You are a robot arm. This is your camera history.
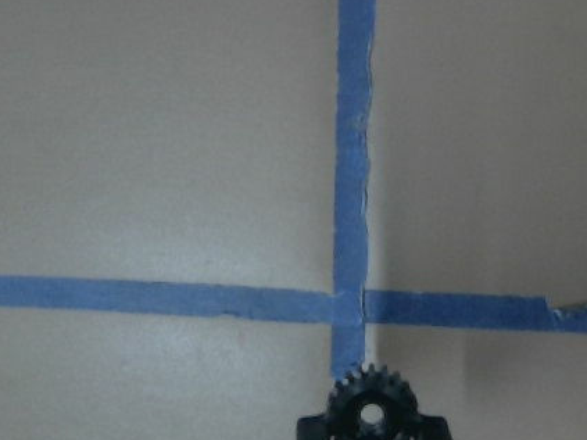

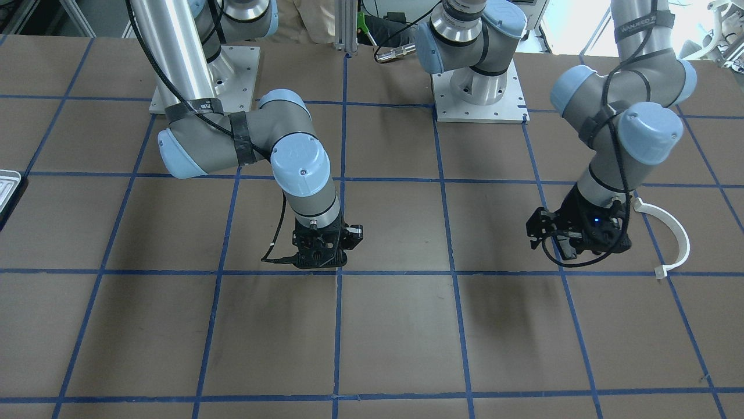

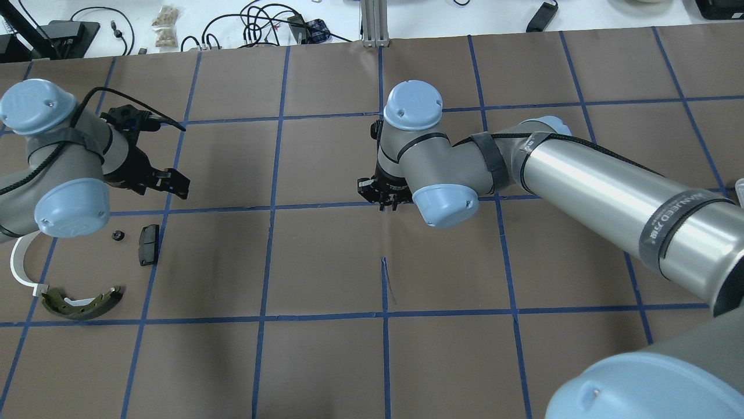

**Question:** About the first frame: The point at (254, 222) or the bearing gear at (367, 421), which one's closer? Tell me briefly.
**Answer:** That's the bearing gear at (367, 421).

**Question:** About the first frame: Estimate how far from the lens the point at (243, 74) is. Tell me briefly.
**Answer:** That's 183mm.

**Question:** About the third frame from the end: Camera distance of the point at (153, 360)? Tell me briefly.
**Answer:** Approximately 200mm.

